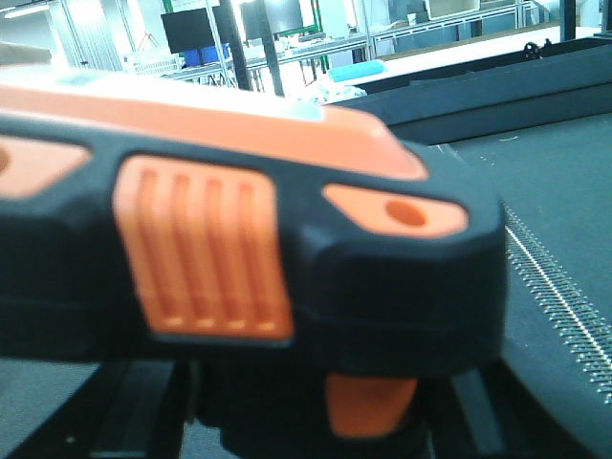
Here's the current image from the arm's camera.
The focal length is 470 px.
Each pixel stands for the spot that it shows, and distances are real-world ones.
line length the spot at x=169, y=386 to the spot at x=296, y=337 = 0.037 m
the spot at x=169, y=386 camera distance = 0.085 m
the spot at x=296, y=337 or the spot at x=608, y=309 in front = the spot at x=296, y=337
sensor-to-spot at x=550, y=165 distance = 0.511 m
